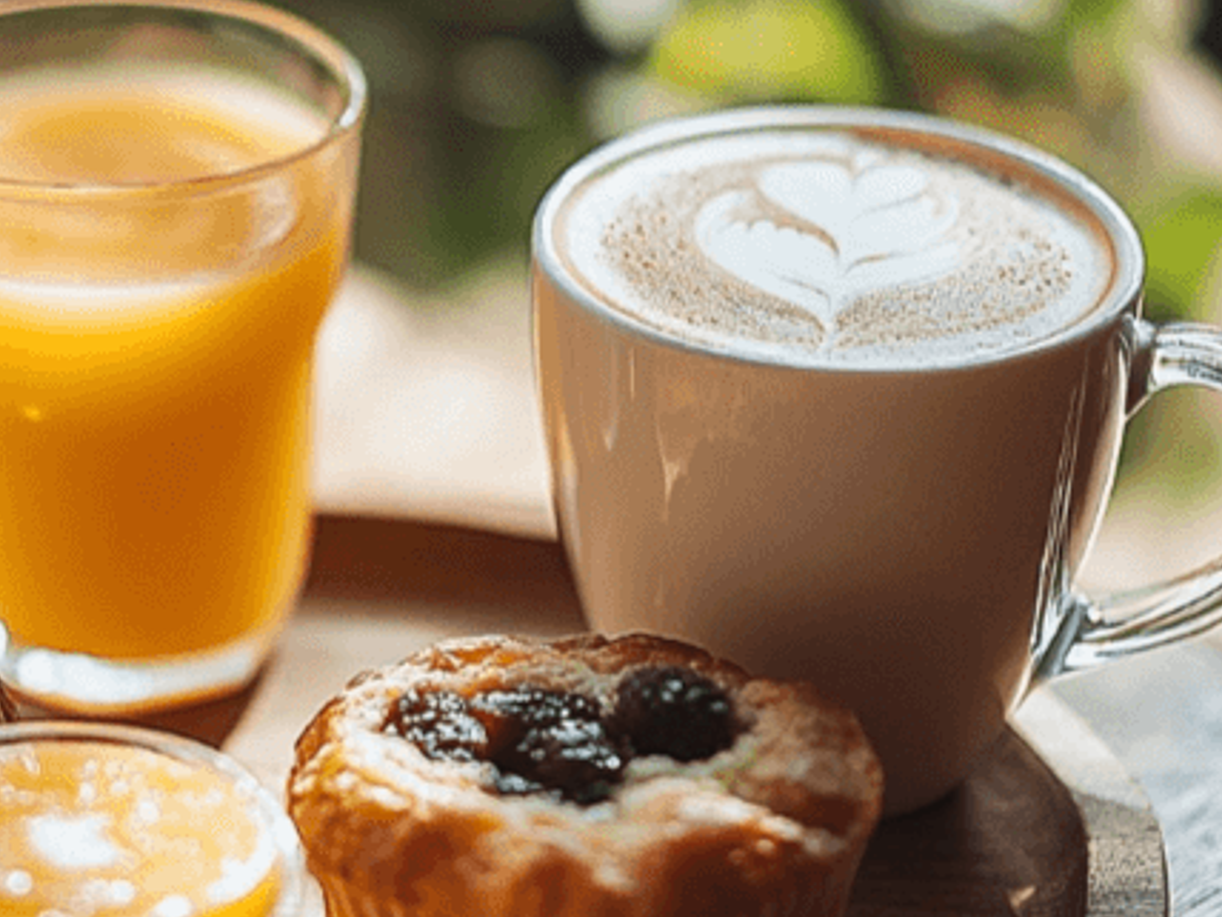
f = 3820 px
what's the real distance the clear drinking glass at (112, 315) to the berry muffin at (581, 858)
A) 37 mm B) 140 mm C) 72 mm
B

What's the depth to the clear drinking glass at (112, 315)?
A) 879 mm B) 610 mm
B

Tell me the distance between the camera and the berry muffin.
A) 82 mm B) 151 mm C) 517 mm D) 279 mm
C

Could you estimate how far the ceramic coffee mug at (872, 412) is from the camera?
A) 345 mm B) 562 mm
B

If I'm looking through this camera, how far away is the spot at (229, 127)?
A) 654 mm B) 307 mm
A

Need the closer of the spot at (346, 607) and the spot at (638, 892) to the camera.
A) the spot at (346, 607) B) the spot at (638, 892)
B

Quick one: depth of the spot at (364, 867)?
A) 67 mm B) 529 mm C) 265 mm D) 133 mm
B

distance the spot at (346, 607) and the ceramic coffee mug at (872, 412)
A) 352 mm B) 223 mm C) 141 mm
C

